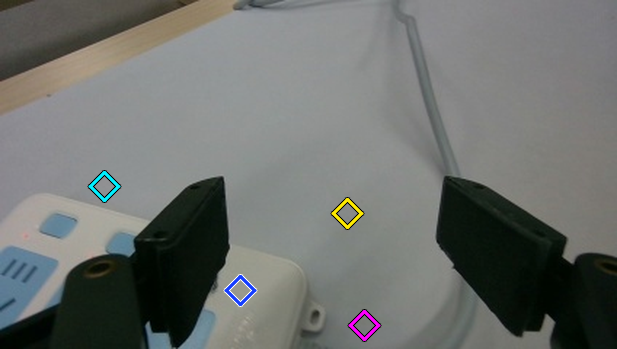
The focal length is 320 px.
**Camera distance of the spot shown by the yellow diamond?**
196 mm

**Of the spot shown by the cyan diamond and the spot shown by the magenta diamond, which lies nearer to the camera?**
The spot shown by the magenta diamond

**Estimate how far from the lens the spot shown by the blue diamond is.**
140 mm

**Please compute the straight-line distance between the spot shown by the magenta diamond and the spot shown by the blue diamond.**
66 mm

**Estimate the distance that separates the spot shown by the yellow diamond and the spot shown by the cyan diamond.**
166 mm

